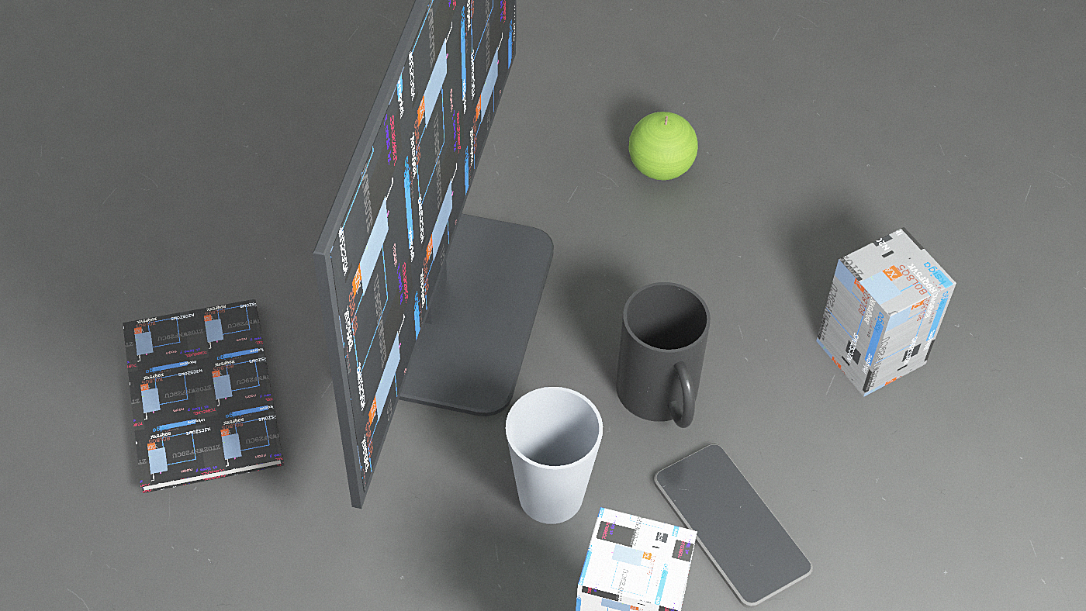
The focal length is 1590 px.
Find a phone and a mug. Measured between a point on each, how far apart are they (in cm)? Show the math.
Phone: pixel (733, 526), depth ≈ 135.4 cm
Mug: pixel (662, 371), depth ≈ 136.2 cm
Gap across the image ≈ 14.5 cm
Depth gap = 136.2 − 135.4 = 0.8 cm
Straight-line distance = √(gap across the image² + depth gap²) = √(14.5² + 0.8²) = 14.5 cm
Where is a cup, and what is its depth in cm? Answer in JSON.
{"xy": [553, 441], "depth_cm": 136.1}
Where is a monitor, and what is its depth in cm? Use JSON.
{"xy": [413, 236], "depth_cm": 126.6}
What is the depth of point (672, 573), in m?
1.130
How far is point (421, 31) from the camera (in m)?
1.156
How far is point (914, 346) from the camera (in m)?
1.424
